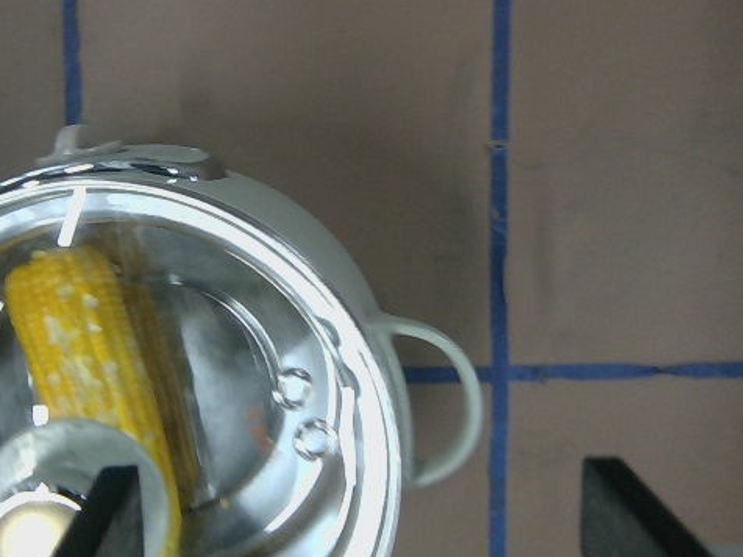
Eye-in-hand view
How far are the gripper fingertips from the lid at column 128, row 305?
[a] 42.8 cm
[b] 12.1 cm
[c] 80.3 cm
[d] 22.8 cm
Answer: [d] 22.8 cm
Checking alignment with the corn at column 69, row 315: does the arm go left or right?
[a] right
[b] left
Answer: [b] left
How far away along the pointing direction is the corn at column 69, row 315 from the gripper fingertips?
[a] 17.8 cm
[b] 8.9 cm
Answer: [a] 17.8 cm
